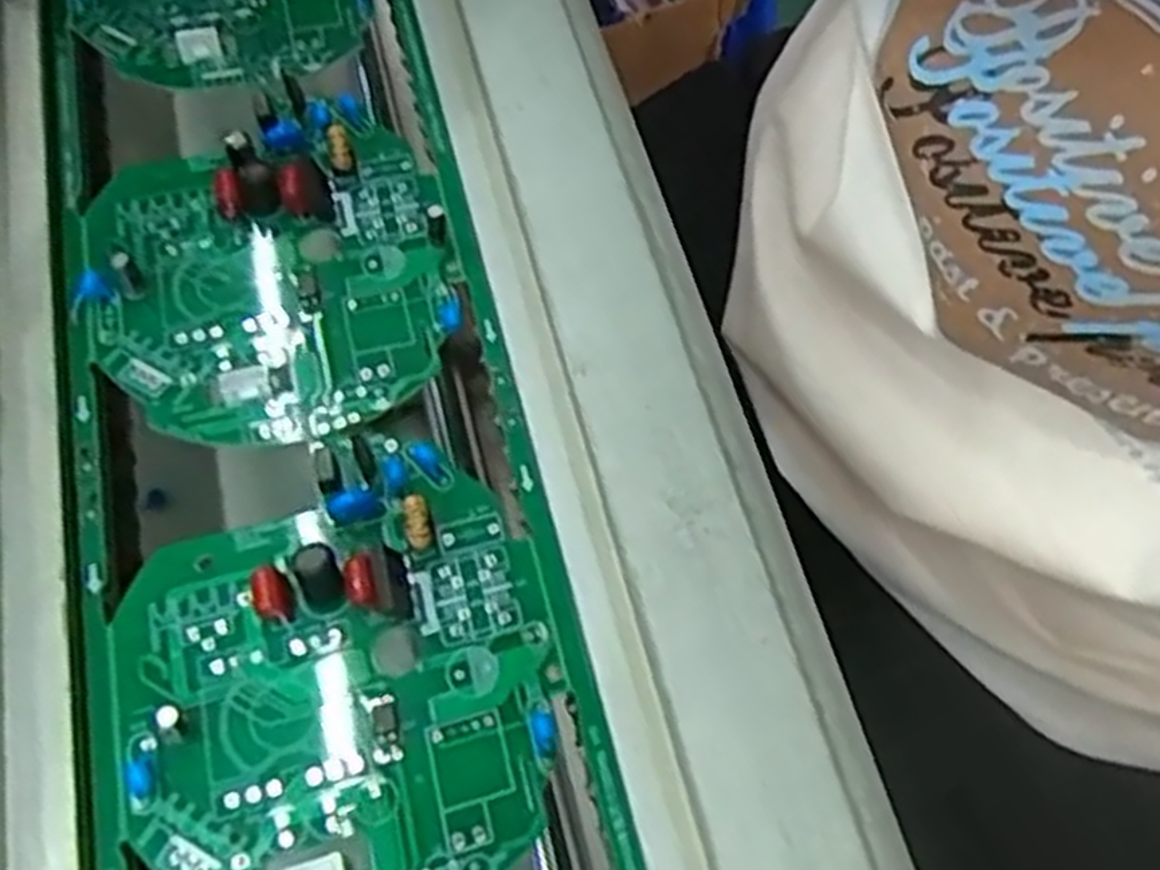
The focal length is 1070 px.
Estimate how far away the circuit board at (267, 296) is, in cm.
25.4
